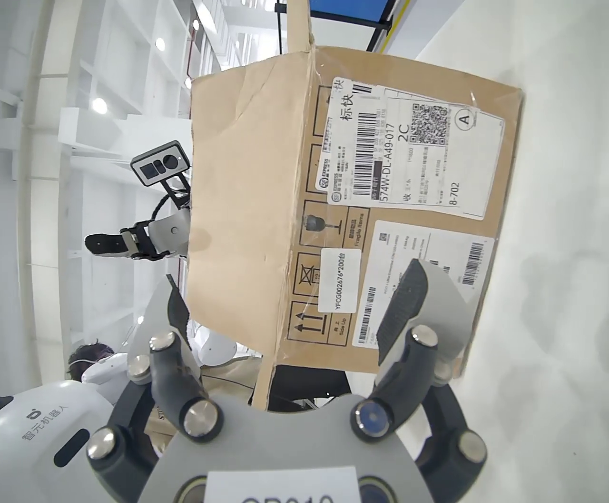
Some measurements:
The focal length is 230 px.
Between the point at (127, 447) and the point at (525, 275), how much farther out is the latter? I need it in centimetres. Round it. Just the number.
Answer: 8
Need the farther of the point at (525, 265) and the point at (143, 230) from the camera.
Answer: point at (143, 230)
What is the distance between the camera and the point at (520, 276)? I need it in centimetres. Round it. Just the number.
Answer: 15
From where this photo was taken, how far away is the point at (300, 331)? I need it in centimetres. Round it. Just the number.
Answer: 19
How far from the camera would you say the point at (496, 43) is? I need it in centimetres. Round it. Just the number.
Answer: 17
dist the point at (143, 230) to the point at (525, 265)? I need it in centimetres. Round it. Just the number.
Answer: 35
